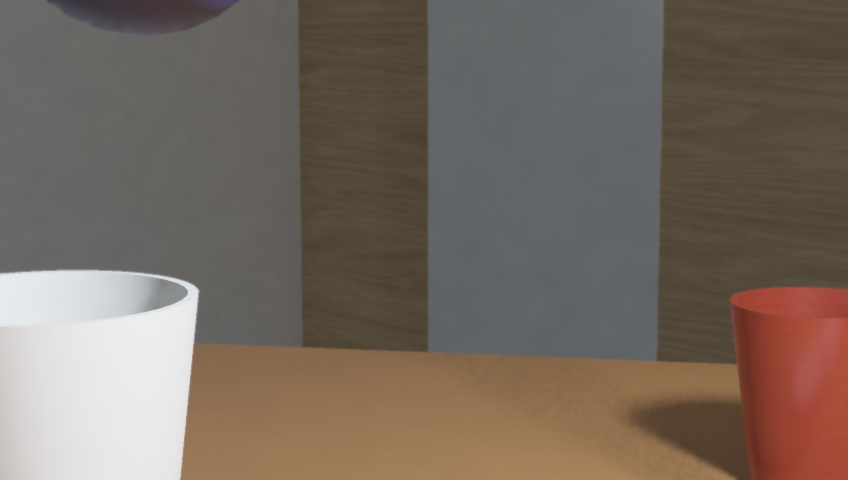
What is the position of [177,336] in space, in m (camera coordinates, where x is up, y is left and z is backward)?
(-0.027, 0.070, -0.469)

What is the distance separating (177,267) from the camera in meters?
4.29

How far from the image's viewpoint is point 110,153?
410.5 centimetres

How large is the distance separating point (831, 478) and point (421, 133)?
3.57m

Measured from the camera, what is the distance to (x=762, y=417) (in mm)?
661

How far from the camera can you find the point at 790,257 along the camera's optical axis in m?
3.46

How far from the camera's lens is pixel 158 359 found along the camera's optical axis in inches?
18.20

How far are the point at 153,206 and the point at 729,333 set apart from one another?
151.1cm

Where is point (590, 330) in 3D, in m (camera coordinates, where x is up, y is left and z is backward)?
(-0.158, -0.291, -2.899)

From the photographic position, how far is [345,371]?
2.907 feet

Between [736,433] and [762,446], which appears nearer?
[762,446]

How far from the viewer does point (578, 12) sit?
282.1cm

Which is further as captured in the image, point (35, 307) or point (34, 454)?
point (35, 307)

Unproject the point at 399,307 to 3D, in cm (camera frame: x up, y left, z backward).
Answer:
(-17.6, 6.4, -432.6)

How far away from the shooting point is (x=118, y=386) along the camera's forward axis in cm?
45.3

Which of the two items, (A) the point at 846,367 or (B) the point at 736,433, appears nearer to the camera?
(A) the point at 846,367

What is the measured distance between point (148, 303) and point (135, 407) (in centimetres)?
6.3

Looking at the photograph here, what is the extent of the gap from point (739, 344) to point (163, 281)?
0.26m

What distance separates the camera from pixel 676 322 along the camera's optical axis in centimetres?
369.3

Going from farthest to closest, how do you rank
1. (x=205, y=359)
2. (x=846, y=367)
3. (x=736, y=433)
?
(x=205, y=359) → (x=736, y=433) → (x=846, y=367)

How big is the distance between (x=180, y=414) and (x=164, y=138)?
12.448 ft

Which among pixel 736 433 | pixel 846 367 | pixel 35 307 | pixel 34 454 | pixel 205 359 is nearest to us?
pixel 34 454

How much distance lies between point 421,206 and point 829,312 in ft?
11.60
